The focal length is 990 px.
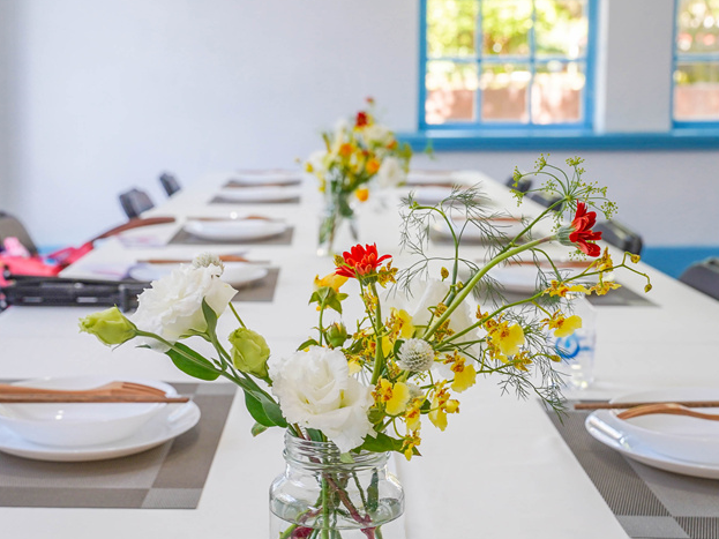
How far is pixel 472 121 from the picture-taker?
5.82 meters

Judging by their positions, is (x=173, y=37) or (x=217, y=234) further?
(x=173, y=37)

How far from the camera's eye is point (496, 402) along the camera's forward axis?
147cm

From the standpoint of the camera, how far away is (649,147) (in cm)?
553

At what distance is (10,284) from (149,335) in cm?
142

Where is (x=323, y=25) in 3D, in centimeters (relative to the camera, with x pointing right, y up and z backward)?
(-20, 136, -554)

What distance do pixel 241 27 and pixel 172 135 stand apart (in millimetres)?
724

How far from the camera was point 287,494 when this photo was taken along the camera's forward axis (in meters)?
0.79

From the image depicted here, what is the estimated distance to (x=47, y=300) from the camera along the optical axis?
2057 millimetres

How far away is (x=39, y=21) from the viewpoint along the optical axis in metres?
5.47

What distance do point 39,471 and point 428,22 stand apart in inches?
193

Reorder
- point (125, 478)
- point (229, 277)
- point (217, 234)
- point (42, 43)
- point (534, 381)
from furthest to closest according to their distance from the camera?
1. point (42, 43)
2. point (217, 234)
3. point (229, 277)
4. point (534, 381)
5. point (125, 478)

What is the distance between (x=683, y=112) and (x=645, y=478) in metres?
4.98

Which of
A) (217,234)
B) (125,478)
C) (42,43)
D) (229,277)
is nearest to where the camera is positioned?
(125,478)

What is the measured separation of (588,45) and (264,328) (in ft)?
14.3

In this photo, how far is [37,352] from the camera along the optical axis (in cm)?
173

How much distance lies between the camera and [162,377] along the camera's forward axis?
159 centimetres

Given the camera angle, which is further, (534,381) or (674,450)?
(534,381)

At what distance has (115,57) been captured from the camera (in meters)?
5.52

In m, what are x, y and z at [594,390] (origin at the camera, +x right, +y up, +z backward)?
(0.36, -0.19, -1.54)

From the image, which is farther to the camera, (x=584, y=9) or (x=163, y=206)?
(x=584, y=9)

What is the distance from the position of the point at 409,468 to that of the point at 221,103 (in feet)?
15.1

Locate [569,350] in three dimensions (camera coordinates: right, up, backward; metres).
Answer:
(0.31, -0.12, -1.51)
